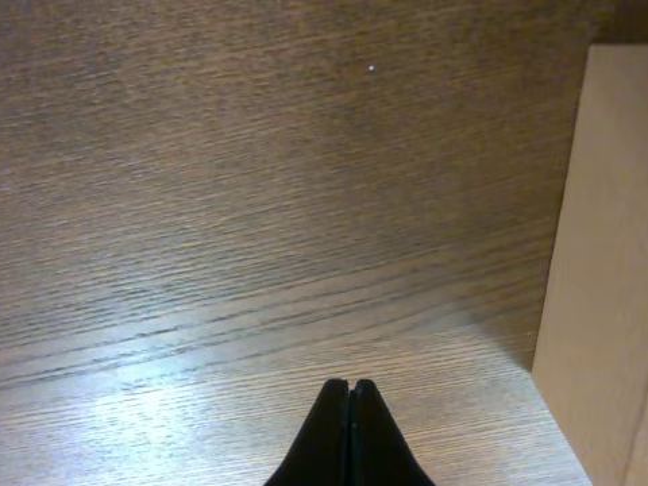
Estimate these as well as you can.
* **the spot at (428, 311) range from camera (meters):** 0.17
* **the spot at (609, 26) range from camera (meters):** 0.13
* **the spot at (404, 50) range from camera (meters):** 0.14
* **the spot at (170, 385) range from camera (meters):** 0.19
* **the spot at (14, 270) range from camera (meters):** 0.17
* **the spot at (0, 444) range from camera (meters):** 0.21
